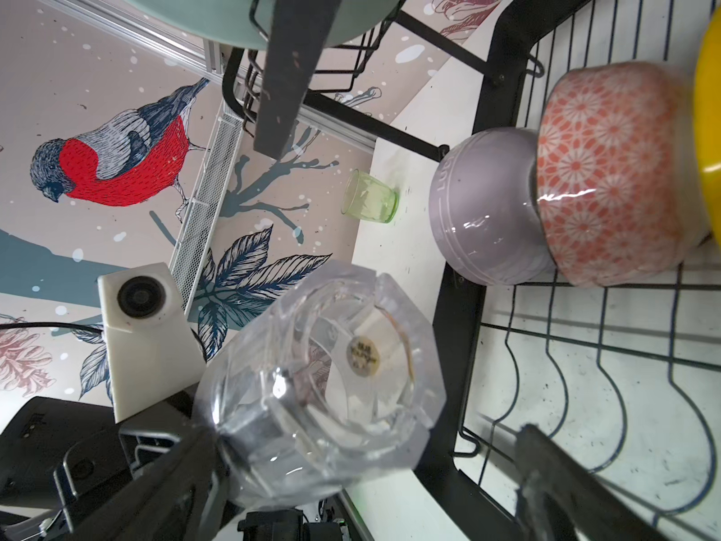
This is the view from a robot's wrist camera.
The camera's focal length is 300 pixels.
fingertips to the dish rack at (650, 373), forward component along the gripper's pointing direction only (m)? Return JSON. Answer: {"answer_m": 0.072}
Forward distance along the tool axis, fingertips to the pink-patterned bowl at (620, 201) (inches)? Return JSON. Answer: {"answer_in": 2.5}
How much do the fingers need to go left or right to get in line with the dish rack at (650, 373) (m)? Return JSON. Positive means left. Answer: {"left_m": -0.173}
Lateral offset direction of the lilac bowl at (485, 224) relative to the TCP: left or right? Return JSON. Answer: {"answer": "right"}
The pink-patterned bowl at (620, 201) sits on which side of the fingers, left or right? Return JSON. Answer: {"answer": "right"}
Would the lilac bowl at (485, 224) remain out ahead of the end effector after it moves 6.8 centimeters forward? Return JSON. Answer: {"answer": true}
